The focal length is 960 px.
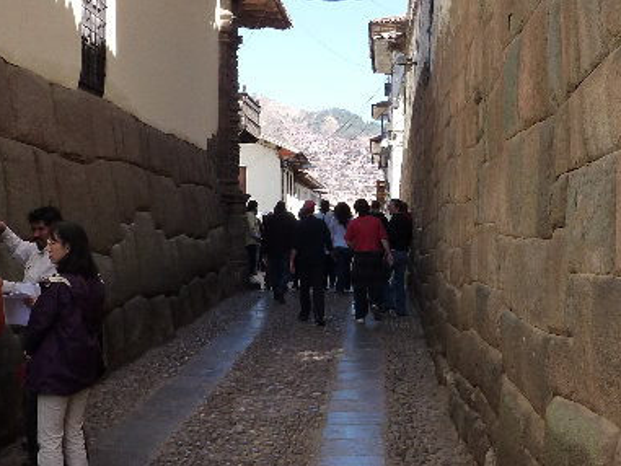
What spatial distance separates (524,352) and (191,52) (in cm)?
1057

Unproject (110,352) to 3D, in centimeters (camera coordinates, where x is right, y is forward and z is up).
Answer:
(-183, 888, -108)

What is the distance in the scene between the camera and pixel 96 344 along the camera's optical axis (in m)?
4.87

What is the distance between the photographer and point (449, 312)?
25.6 ft

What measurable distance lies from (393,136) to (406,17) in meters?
9.52

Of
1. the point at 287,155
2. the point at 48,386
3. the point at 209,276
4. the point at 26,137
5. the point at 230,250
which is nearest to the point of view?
the point at 48,386

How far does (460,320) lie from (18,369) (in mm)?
3015

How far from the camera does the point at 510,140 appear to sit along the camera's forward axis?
15.2ft

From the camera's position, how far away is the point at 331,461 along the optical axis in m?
5.98

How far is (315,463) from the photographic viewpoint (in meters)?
5.95

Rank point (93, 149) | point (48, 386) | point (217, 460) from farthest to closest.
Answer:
point (93, 149)
point (217, 460)
point (48, 386)

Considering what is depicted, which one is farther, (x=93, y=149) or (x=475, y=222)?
(x=93, y=149)

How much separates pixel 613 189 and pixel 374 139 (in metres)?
42.5

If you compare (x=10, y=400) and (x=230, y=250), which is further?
(x=230, y=250)

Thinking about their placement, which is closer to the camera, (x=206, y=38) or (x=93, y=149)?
(x=93, y=149)

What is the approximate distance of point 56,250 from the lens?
4.85m

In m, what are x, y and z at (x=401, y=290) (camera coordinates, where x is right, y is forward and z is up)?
(1.22, 12.96, -0.76)

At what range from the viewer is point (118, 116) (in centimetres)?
1001

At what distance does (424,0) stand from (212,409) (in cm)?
778

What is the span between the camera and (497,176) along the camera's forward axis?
509 cm

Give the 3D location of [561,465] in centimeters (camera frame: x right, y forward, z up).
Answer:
(85, 331, -78)

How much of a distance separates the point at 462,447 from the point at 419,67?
9.67 m

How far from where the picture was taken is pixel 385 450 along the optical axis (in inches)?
245
